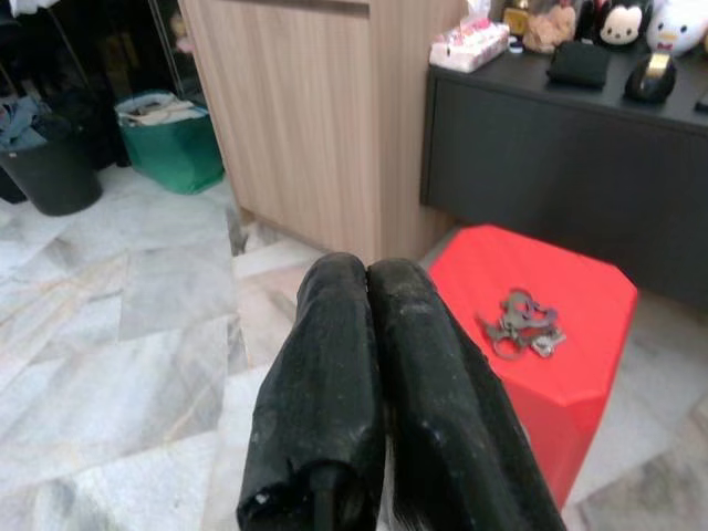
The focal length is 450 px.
1. How much distance separates the camera from the keys at (520, 323)? Tell me briefly.
0.565 meters from the camera.
2. depth from camera for pixel (239, 426)
Answer in a sentence.
The camera is 0.976 meters from pixel (239, 426).
3. What is the distance between the camera and pixel (257, 156)? Tell me briefly.
1.242 meters or so.
4. Depth-wise, which is further back, pixel (117, 288) or pixel (292, 353)? Answer in a sentence.
It would be pixel (117, 288).
5. Q: distance between pixel (257, 156) and the keys at (520, 323)? Tell me briefly.
Around 0.912 meters, point to point.
